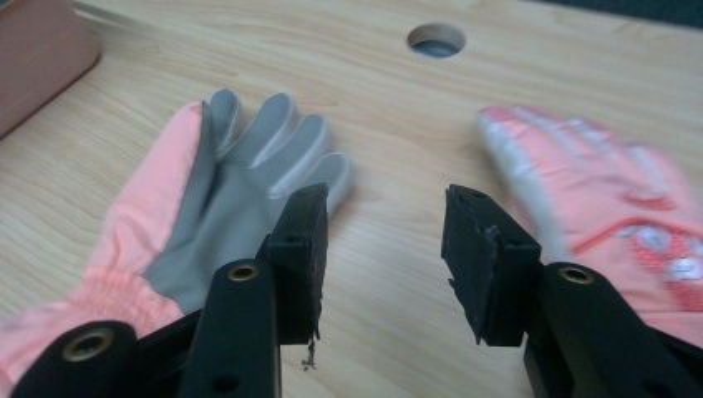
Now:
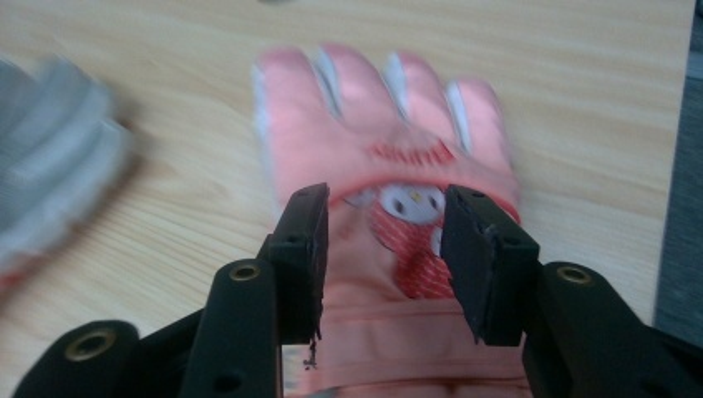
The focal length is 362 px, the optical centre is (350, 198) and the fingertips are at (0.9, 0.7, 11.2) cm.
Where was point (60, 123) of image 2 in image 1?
[297, 151]
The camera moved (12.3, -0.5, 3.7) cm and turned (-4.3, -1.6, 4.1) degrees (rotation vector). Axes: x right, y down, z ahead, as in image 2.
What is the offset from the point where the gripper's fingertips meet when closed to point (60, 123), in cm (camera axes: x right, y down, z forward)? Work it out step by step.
In image 1: (297, 151)
Lens distortion: small
Without the rotation = (297, 151) rotated by (4.3, 1.6, -4.1) degrees = (302, 127)
Shift in x = 302 - 60 = 242 px
Pixels from centre = 302 - 350 = -48 px
Depth = (focal length · move right - pixels from centre · move ahead) / shift = (362 · 12.3 - (-48) · 3.7) / 242 = (4452.6 - (-177.6)) / 242 = 4630.2 / 242 = 19.1 cm
Right of the camera ≈ -15.5 cm
Down from the camera ≈ -4.0 cm
From the fingertips = (right, down, depth) - fingertips = (-15.5, -4.0, 19.1) - (0.9, 0.7, 11.2) = (-16.4, -4.7, 7.9) cm
Between the fingers? no
